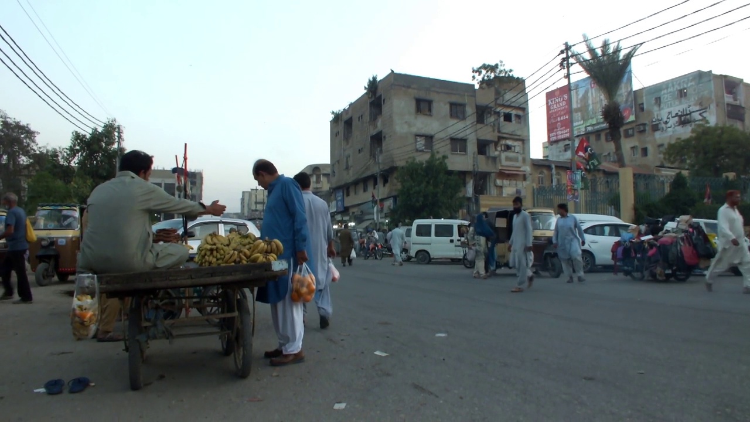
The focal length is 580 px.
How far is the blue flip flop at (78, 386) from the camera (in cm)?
453.5
